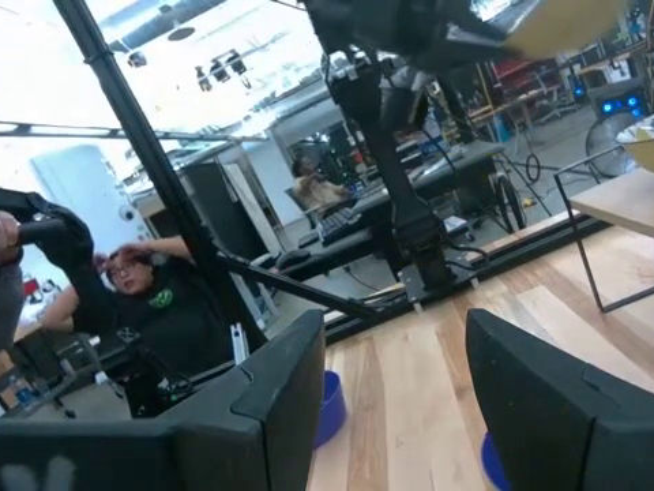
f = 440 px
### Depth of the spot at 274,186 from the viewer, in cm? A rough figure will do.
About 452 centimetres.

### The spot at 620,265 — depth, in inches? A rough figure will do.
24 inches or so.

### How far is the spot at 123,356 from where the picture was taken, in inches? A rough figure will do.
35 inches from the camera.

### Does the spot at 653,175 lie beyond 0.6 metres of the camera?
no

